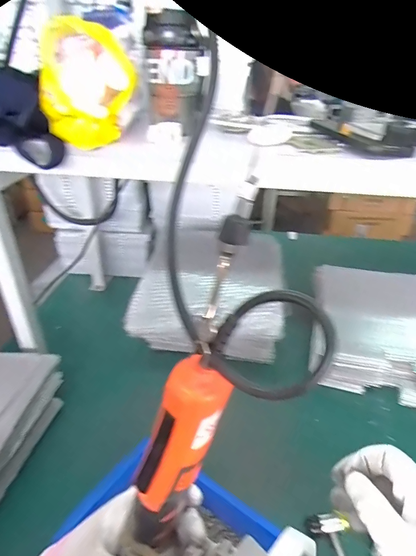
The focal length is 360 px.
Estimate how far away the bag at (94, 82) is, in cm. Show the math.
Endpoints: (79, 16), (80, 149)
Real size ~ 17.3 cm
Size in pixels = sqrt((80 - 79)**2 + (149 - 16)**2) = 133 px
Distance from the camera = focal length * real size / size in pixels = 360 * 17.3 / 133 = 46.8 cm
